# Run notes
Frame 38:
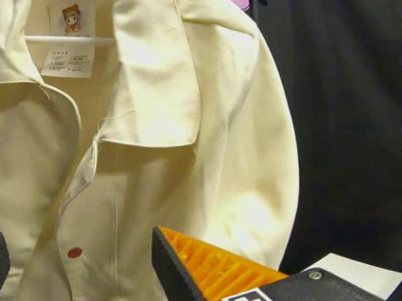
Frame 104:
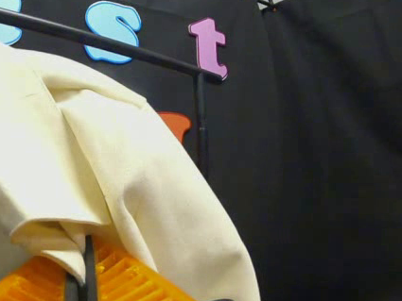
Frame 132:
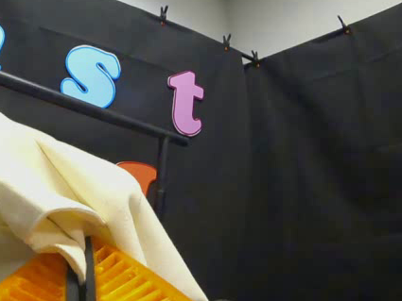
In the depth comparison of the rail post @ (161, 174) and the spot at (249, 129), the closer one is the rail post @ (161, 174).
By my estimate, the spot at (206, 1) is 96.3 inches from the camera.
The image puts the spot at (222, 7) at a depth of 104.2 inches.
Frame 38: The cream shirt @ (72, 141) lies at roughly 9.8 inches from the camera.
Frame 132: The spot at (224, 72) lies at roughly 57.1 inches from the camera.
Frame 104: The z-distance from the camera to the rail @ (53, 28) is 11.1 inches.
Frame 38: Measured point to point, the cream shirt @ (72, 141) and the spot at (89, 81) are 2.6 inches apart.
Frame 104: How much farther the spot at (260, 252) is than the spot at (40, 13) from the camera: 22.9 inches.
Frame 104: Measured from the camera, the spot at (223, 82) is 47.9 inches away.
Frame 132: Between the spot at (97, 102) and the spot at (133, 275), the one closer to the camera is the spot at (133, 275).
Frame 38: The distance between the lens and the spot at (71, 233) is 10.0 inches.
